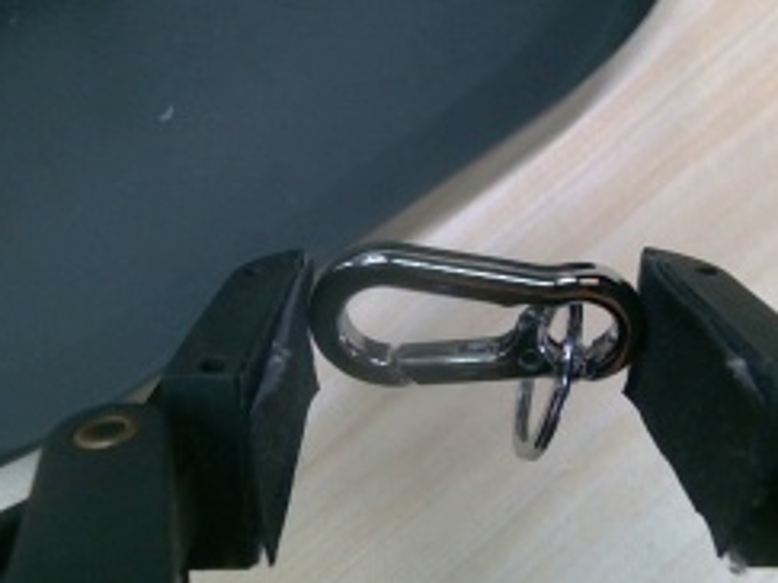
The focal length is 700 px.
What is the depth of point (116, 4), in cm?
19.0
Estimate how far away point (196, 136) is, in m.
0.189
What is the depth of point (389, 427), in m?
0.189
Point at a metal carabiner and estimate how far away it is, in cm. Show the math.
Position in the image: (398, 267)
Endpoints: (475, 257), (475, 379)
Size in pixels = 379 - 257 = 122 px
Real size ≈ 1.7 cm
Depth = focal length · real size / size in pixels = 700 · 1.7 / 122 = 9.8 cm
